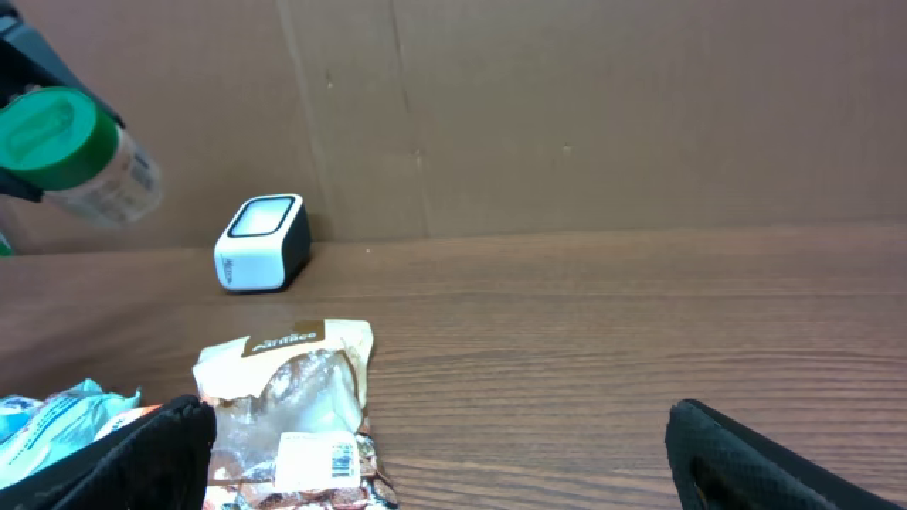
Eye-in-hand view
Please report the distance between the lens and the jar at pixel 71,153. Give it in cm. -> 28.9
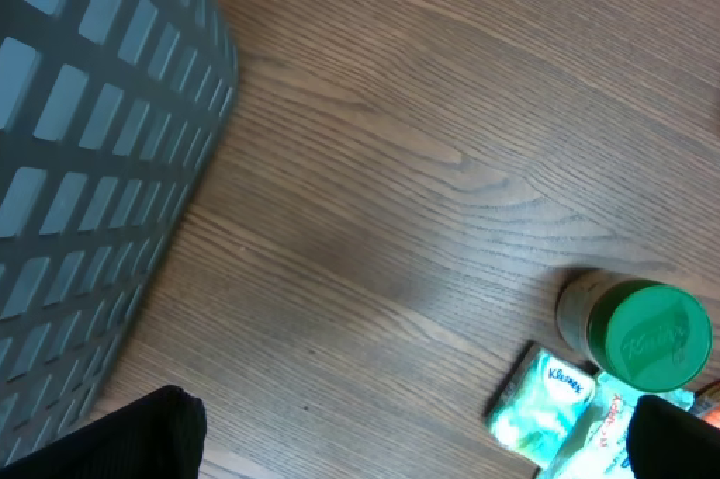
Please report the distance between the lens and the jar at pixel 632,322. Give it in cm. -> 26.6
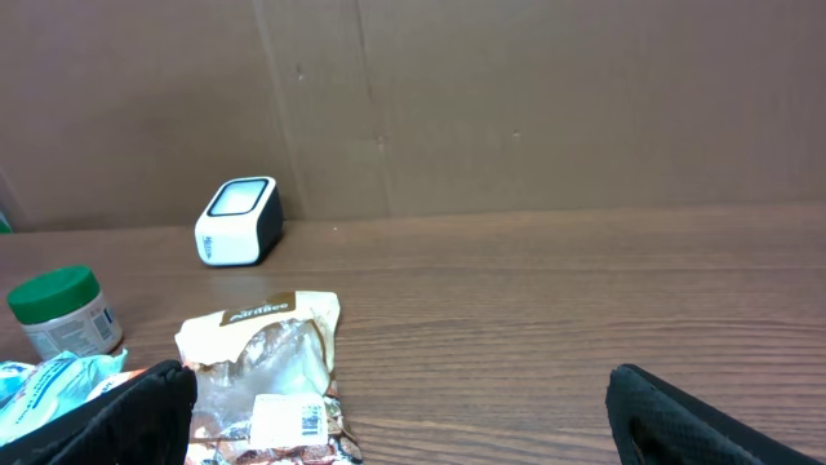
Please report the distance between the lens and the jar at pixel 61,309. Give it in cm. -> 38.3
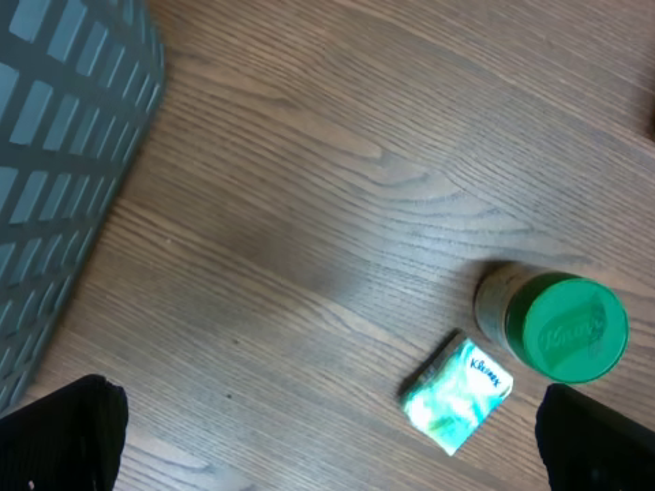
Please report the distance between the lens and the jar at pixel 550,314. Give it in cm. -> 26.3
